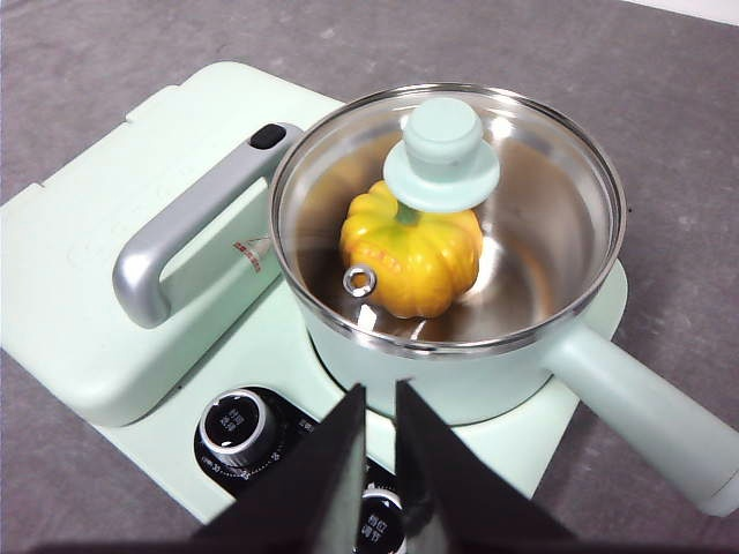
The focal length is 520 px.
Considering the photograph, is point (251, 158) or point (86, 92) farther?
point (86, 92)

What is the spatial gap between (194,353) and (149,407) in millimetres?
35

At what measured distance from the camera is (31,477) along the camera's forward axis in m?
0.324

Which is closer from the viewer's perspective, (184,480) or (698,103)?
(184,480)

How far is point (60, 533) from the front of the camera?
11.94 inches

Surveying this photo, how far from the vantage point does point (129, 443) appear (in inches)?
10.74

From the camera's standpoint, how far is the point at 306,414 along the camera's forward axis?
0.275m

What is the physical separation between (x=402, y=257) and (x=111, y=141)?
0.782 ft

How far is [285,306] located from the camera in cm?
31.4

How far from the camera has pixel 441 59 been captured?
54.1cm

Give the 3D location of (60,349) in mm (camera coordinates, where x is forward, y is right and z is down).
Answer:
(270, -164, 38)

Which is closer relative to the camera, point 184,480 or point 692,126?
point 184,480

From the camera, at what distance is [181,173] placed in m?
0.339

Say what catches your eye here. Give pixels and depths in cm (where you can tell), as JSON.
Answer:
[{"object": "glass lid", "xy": [445, 156]}, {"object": "steamer", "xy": [462, 382], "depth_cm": 22.0}, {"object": "pumpkin", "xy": [412, 255], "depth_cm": 27.0}]

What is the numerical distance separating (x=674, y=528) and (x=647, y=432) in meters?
0.126

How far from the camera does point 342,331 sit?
21.4cm

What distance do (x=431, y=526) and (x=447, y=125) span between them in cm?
15.8

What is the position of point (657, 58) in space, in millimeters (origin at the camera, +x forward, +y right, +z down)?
(512, 273, -213)
